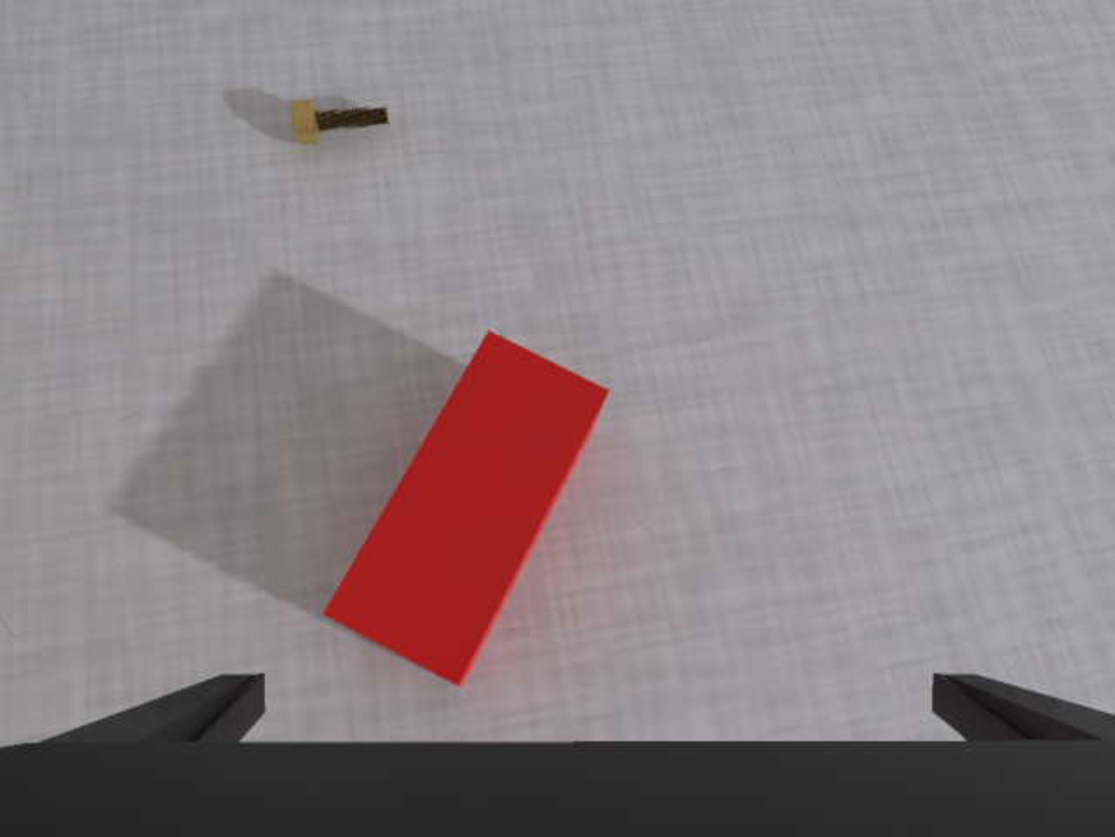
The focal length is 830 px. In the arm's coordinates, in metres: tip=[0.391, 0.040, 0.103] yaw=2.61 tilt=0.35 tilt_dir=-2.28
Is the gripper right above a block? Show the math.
Block: at (469, 510)
Spot straight below the gripper: (546, 694)
Error right in the picture ≈ -0.024 m
Error up in the picture ≈ 0.047 m
Picture right, in the arm's axes = (cos(yaw), sin(yaw)) = (cos(2.61), sin(2.61)) = (-0.862, 0.507)
Picture up, in the arm's axes = (-sin(yaw), cos(yaw)) = (-0.507, -0.862)
Move = error right · picture right + error up · picture up = -0.024 · (-0.862, 0.507) + 0.047 · (-0.507, -0.862) = (-0.003, -0.053) m
Goal = tip + move = (0.391, 0.040) + (-0.003, -0.053) = (0.388, -0.013) m
Length of the move = √((-0.003)² + (-0.053)²) = 0.053 m
Lined up (within 0.02 m)? 0.053 ≥ 0.02, so no
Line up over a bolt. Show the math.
Bolt: at (331, 119)
Spot straight below the gripper: (546, 694)
Error right in the picture ≈ -0.079 m
Error up in the picture ≈ 0.194 m
Picture right, in the arm's axes = (cos(yaw), sin(yaw)) = (cos(2.61), sin(2.61)) = (-0.862, 0.507)
Picture up, in the arm's axes = (-sin(yaw), cos(yaw)) = (-0.507, -0.862)
Move = error right · picture right + error up · picture up = -0.079 · (-0.862, 0.507) + 0.194 · (-0.507, -0.862) = (-0.030, -0.207) m
Goal = tip + move = (0.391, 0.040) + (-0.030, -0.207) = (0.361, -0.167) m
Length of the move = √((-0.030)² + (-0.207)²) = 0.209 m
Already lined up (within 0.02 m)? 0.209 ≥ 0.02, so no
